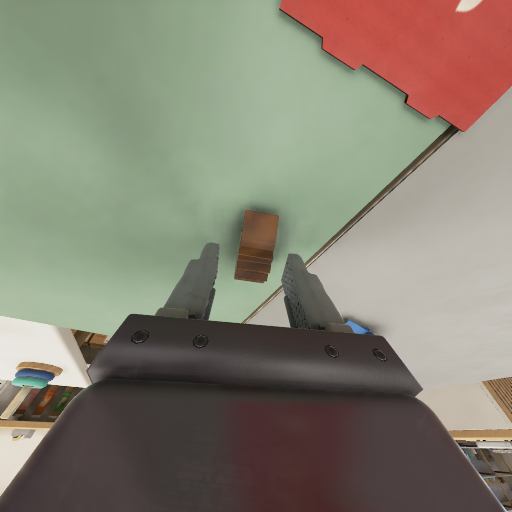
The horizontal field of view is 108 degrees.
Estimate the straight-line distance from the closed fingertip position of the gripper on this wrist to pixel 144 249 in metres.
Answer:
0.119

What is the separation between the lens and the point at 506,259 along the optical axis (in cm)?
19.0

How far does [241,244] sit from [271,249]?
25 mm

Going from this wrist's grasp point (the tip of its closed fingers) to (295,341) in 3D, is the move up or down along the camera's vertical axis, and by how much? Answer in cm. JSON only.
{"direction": "down", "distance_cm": 2.3}

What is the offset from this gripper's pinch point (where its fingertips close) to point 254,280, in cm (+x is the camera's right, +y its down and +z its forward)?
(0.2, 1.6, 1.3)

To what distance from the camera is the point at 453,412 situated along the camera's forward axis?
47.63 inches

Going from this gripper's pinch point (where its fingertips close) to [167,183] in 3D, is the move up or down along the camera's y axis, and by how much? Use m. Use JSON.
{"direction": "up", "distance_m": 0.062}

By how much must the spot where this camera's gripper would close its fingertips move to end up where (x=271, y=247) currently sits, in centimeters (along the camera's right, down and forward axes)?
(1.6, -1.3, -0.5)

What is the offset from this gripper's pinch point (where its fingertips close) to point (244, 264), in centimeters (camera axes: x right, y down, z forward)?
(-0.6, 0.1, -0.6)

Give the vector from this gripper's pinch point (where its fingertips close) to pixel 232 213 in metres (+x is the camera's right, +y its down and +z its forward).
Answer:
(-0.017, -0.043, 0.004)

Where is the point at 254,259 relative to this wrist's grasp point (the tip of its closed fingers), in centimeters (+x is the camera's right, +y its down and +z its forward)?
(0.2, -0.3, -0.7)

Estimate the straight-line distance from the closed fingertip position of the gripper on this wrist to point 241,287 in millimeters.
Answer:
88

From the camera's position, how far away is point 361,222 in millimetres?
162

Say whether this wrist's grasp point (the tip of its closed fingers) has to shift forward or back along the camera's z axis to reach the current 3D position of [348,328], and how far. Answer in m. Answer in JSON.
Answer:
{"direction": "back", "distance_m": 0.070}

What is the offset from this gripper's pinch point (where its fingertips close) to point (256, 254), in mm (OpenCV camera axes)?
(4, -7, -8)

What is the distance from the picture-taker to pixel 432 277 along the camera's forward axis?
21.3 cm

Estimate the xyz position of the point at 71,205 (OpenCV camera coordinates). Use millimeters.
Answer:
(-157, -43, 155)

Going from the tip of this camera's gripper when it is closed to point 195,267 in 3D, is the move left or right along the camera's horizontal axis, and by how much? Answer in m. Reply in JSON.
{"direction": "left", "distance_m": 0.032}

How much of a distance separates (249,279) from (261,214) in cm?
5.9
